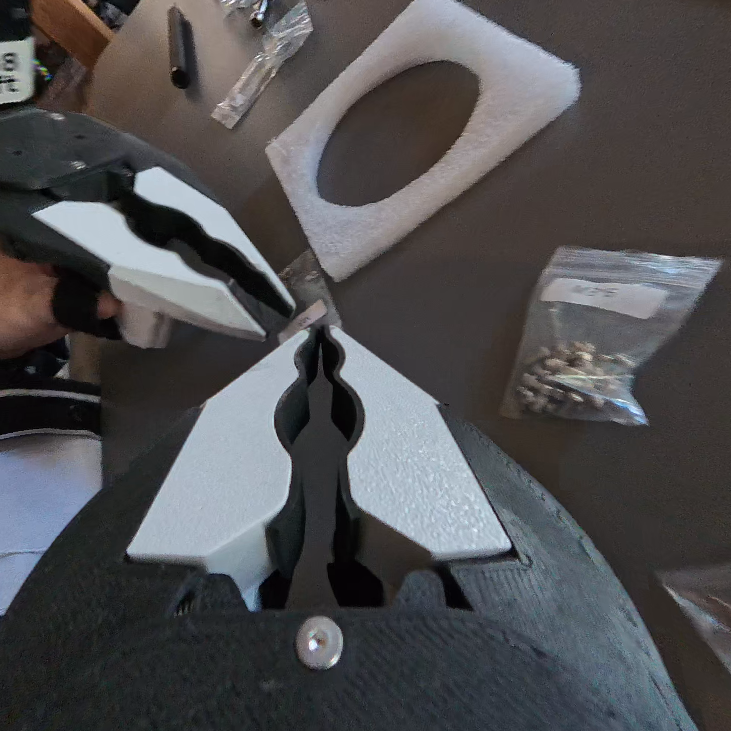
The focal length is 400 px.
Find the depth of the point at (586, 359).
About 125 millimeters.

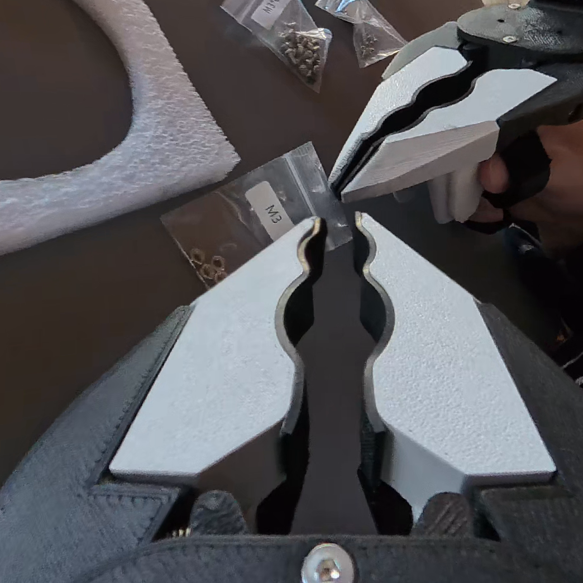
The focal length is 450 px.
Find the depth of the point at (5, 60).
About 140 millimeters.

